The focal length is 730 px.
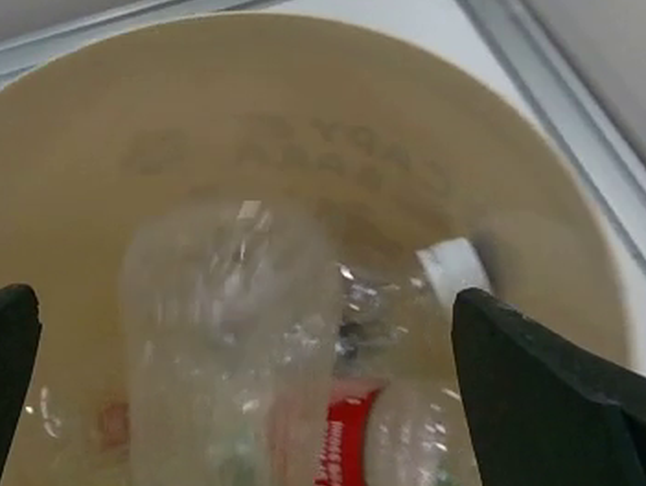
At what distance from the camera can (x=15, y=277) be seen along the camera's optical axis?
29.6 centimetres

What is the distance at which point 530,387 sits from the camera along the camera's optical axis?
107 mm

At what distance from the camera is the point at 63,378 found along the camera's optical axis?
0.34m

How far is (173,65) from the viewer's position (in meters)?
0.27

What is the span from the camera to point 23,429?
309 mm

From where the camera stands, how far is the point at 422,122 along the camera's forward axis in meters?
0.28

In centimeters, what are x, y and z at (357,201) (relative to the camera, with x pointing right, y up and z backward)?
(1.6, 2.0, -34.2)

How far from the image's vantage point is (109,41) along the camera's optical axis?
25.6cm

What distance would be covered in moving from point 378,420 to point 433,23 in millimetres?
392

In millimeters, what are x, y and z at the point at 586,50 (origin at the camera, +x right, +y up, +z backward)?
(198, 146, -554)

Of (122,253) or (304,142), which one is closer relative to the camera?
(304,142)

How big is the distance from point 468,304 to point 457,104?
13.6 centimetres

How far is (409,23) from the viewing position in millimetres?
592

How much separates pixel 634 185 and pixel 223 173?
0.32 m

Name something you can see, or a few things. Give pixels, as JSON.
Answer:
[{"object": "clear bottle", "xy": [223, 381]}]

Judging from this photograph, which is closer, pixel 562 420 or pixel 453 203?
pixel 562 420

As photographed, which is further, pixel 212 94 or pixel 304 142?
pixel 304 142

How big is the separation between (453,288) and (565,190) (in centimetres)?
7.4
